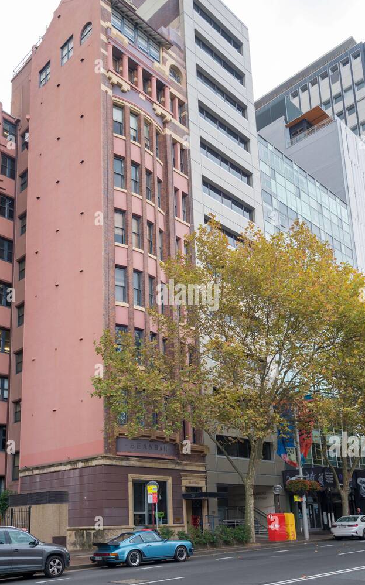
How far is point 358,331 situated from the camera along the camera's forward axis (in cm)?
2988

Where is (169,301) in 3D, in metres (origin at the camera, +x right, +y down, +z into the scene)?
(-0.65, 0.45, 31.65)

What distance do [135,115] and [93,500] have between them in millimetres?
21857

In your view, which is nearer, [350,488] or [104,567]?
[104,567]

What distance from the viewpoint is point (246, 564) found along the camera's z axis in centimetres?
1863

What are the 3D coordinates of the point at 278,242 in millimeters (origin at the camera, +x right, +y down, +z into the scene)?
(4450, -2296, 28926)

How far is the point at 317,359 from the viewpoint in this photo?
94.0 ft

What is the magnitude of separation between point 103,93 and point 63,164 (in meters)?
4.71

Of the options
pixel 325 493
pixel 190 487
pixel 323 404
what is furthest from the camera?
pixel 325 493

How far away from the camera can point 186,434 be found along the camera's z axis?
112 ft

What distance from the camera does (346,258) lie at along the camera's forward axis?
6331 cm

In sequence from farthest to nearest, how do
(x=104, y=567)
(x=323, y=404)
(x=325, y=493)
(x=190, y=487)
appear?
(x=325, y=493) → (x=190, y=487) → (x=323, y=404) → (x=104, y=567)

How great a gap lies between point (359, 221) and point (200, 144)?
100ft

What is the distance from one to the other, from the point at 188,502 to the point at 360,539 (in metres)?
9.56

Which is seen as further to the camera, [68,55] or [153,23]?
[153,23]

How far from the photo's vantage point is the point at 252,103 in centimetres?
5307

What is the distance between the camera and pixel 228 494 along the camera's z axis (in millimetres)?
40809

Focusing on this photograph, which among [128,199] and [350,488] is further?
[350,488]

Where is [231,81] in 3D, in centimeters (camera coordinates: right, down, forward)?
(394, -1687, 5060)

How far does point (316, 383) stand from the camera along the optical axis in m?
28.2

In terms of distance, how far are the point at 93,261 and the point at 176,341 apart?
6015mm

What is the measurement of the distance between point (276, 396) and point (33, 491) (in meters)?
13.9

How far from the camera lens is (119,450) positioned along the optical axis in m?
29.3
